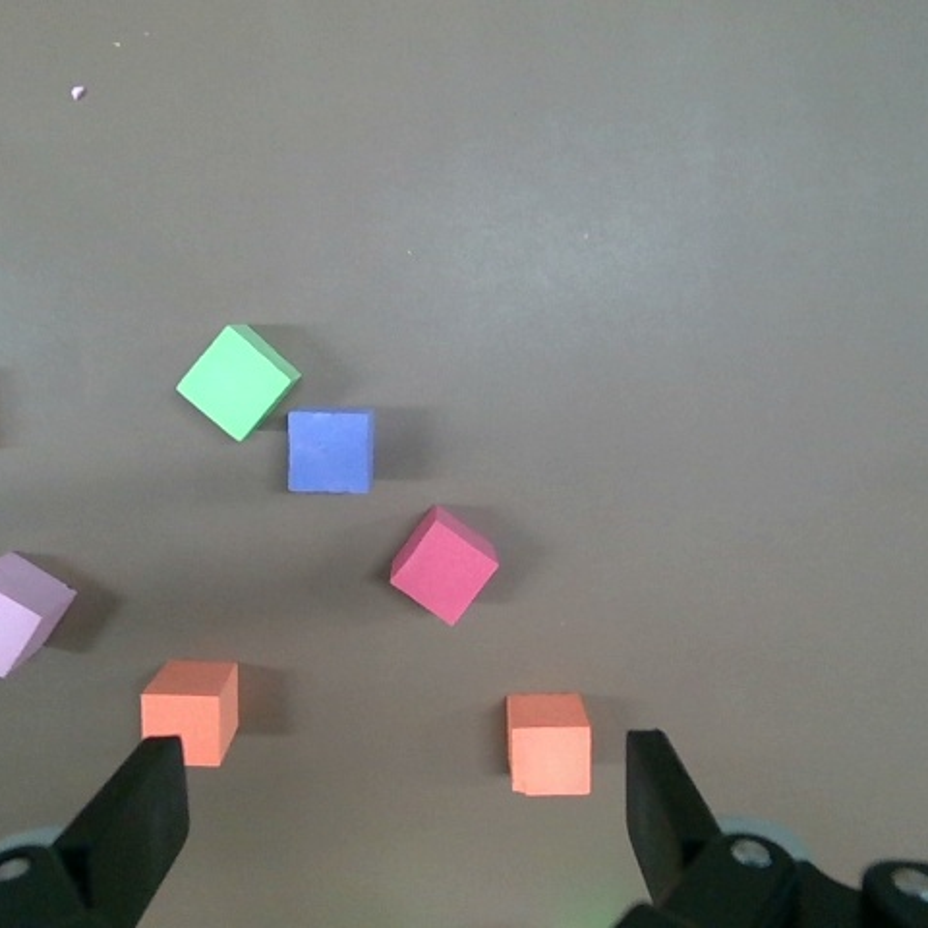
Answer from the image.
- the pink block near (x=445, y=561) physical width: 6.5 cm
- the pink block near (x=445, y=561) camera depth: 55.5 cm
